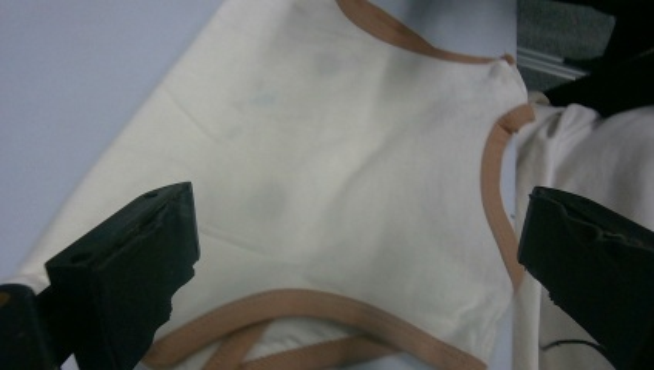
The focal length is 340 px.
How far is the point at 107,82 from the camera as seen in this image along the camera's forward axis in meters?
0.218

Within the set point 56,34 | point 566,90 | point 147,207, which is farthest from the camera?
point 566,90

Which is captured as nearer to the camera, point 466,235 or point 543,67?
point 466,235

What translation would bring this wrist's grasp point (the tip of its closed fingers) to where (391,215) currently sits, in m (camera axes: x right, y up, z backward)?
(0.025, -0.014, -0.072)

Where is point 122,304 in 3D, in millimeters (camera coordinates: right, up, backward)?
(-39, -23, -63)

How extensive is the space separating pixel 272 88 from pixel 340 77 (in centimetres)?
4.7

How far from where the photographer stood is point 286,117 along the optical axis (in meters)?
0.212

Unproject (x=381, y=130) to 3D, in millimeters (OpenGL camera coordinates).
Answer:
(34, 35, -212)

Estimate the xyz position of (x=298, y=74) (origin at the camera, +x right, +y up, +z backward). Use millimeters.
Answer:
(-20, 76, -230)

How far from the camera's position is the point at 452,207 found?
0.187 metres

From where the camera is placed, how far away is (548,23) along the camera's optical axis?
1206 millimetres

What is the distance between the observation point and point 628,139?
229 mm

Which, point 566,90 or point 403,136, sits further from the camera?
point 566,90

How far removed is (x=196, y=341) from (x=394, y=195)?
0.402ft

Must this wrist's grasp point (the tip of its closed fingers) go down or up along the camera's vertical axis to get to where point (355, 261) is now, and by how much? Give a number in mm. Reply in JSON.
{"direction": "down", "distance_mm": 37}

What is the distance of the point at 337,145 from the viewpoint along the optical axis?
0.204 meters

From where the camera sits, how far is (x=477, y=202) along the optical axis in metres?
0.190

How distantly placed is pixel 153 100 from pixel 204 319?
5.59 inches

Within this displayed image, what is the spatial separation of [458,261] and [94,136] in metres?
0.219

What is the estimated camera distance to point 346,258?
0.171m

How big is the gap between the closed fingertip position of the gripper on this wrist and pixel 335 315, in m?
0.073

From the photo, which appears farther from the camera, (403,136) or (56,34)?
(56,34)

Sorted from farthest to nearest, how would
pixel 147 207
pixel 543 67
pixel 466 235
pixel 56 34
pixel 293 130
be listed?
pixel 543 67, pixel 56 34, pixel 293 130, pixel 466 235, pixel 147 207

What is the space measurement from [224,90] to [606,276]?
21.3 cm

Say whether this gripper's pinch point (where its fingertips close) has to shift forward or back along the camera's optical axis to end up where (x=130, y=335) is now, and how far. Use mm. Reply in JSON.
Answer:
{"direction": "back", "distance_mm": 46}

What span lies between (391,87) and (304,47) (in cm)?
7.0

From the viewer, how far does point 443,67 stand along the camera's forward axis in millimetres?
244
